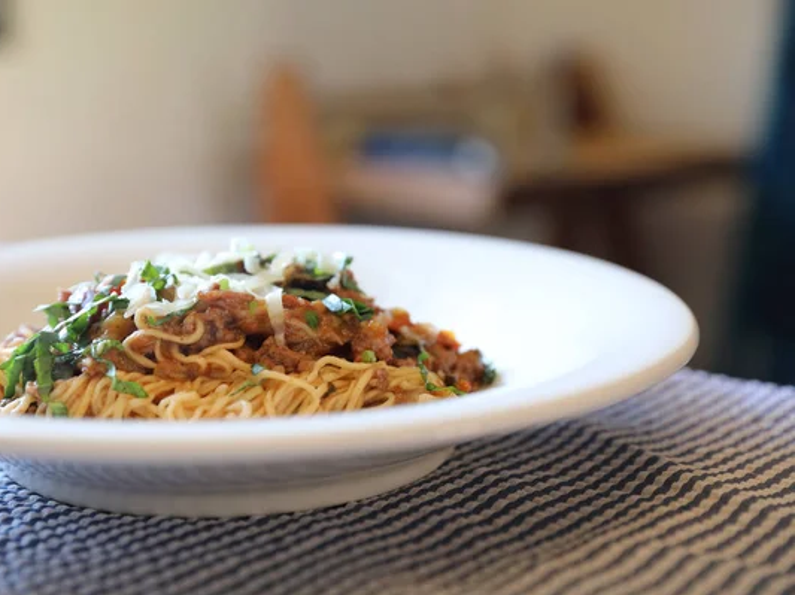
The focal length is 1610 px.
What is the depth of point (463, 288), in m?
0.58
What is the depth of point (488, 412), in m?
0.39
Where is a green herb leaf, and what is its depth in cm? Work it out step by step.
Location: (44, 364)
Opposite edges: (44, 400), (45, 333)
Size in the image = sqrt((45 - 44)**2 + (400 - 333)**2) = 67 px
Actual size ~ 2.0 cm
Distance from the camera = focal length * actual size / size in the image = 1610 * 2.0 / 67 = 48.1 cm
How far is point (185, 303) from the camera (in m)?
0.49
